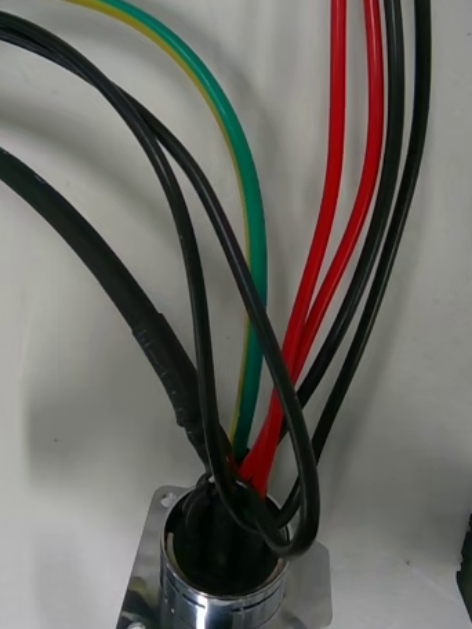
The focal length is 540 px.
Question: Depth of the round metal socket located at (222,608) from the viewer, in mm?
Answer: Estimated at 79 mm.

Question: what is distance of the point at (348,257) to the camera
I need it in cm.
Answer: Close to 9.0 cm.

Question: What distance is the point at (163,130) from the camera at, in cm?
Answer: About 8.6 cm from the camera.

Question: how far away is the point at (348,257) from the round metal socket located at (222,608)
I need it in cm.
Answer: Straight line: 5.7 cm.

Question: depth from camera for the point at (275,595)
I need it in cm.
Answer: 8.2 cm from the camera.

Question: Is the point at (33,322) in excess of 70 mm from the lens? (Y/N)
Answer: Y

